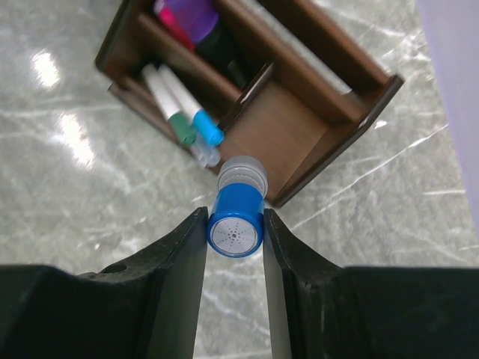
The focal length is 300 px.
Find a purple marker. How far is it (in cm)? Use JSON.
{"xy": [197, 16], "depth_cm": 19.2}
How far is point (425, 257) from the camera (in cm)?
38.6
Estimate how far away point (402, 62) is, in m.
0.356
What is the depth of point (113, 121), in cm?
31.0
